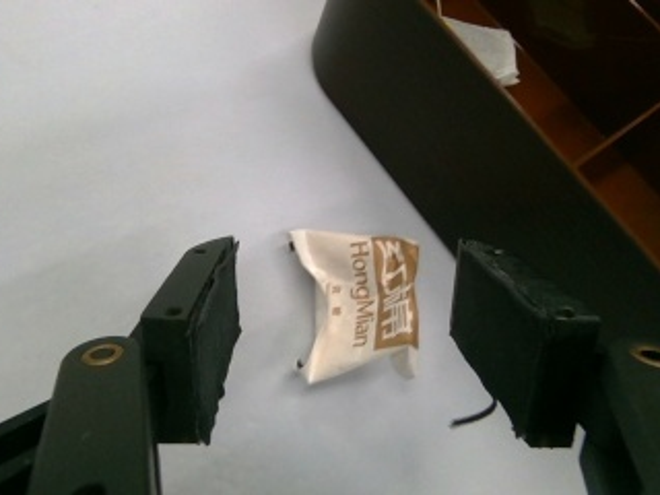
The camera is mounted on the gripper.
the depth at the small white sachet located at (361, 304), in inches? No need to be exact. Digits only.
6

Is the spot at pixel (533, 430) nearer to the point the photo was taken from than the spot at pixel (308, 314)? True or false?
True.

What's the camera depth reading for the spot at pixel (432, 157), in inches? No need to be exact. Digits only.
6

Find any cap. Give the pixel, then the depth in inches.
Cap not found.

